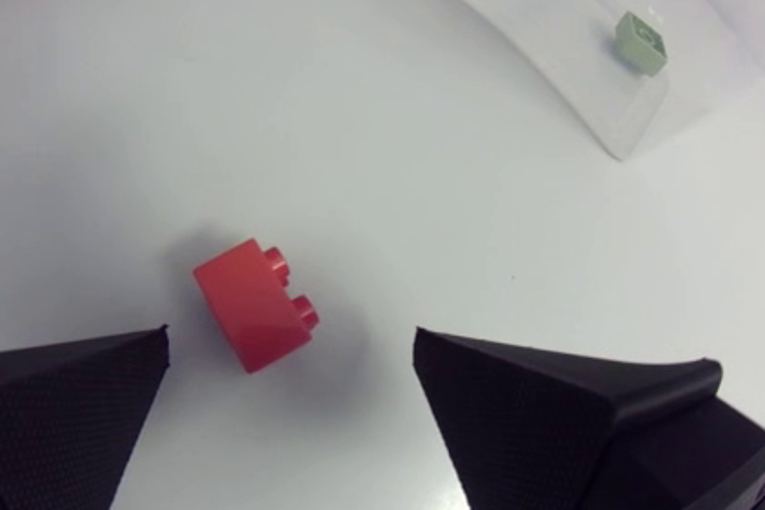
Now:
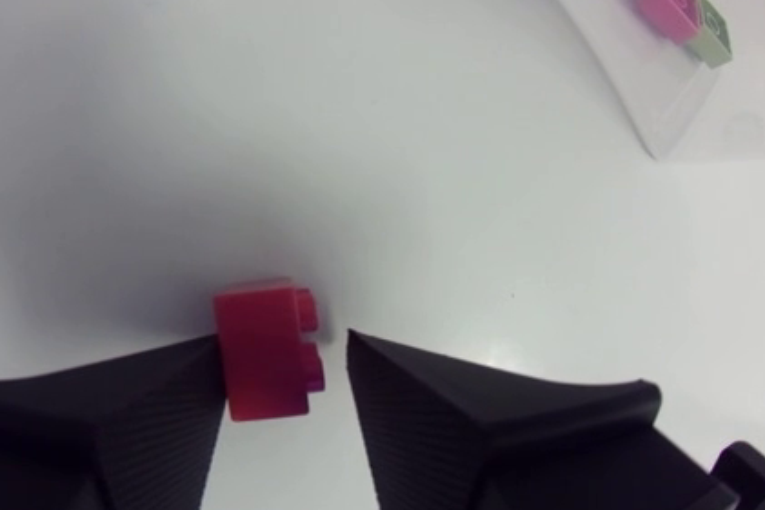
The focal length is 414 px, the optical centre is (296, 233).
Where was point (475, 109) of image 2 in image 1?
[455, 130]
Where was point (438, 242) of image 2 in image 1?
[440, 233]
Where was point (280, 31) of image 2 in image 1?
[294, 79]
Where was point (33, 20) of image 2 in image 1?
[82, 69]
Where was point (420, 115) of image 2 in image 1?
[411, 136]
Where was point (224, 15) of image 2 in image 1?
[248, 68]
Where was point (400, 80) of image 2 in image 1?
[392, 111]
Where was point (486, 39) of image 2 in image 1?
[457, 77]
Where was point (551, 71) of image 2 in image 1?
[514, 98]
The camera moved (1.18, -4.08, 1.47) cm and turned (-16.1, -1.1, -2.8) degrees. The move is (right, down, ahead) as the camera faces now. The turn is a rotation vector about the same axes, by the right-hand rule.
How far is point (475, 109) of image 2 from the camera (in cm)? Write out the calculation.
Match in image 1: (455, 130)
Lens distortion: too large to triangulate
Depth by eye ≈ 12.7 cm
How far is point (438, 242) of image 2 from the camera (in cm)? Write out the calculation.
Match in image 1: (440, 233)
Lens distortion: small
Corrected for the turn = (440, 233) rotated by (16.1, 1.1, 2.8) degrees = (458, 121)
Shift in y = 121 − 242 = -121 px
Pixels from centre = 121 − 233 = -112 px
Depth = (focal length × move down − pixels from centre × move ahead) ÷ shift = (414 × (-4.08) − (-112) × 1.47) ÷ (-121) = (-1689.12 − (-164.64)) ÷ (-121) = -1524.48 ÷ (-121) = 12.6 cm
